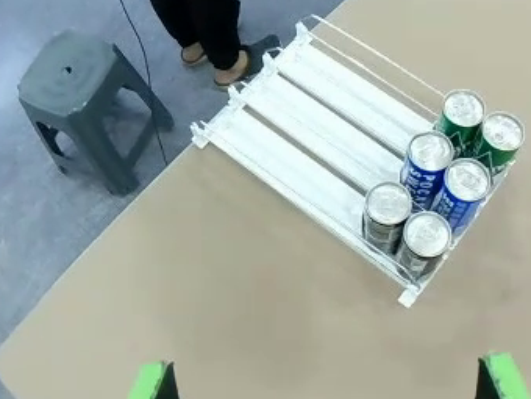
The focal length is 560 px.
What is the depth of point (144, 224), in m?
0.740
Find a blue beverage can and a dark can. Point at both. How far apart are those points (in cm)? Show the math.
Blue beverage can: at (431, 150), depth ≈ 61.7 cm
Dark can: at (386, 201), depth ≈ 61.5 cm
Gap across the image ≈ 7.5 cm
Depth gap = 61.7 − 61.5 = 0.2 cm
Total distance = √(gap across the image² + depth gap²) = √(7.5² + 0.2²) = 7.5 cm
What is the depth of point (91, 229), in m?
1.689
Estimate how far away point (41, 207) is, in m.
1.718
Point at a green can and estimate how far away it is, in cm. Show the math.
Position in the image: (463, 110)
Edges: (440, 115), (479, 128)
Span in pixels = √((479 − 440)² + (128 − 115)²) = 41 px
Real span ≈ 4.7 cm
Depth = focal length × real span ÷ span in pixels = 560 × 4.7 ÷ 41 = 64.2 cm
